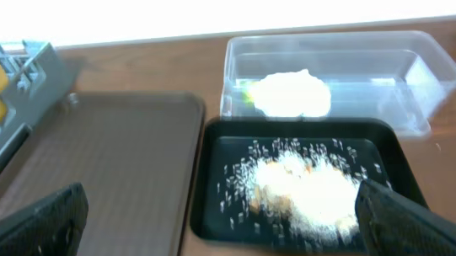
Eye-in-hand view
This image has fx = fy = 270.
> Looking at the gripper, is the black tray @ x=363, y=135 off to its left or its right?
right
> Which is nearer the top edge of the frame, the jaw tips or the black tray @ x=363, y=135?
the black tray @ x=363, y=135
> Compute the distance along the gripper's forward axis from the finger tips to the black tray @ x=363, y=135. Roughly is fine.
288 millimetres
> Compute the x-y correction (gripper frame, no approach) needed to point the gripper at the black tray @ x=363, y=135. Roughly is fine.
right by 223 millimetres; down by 141 millimetres
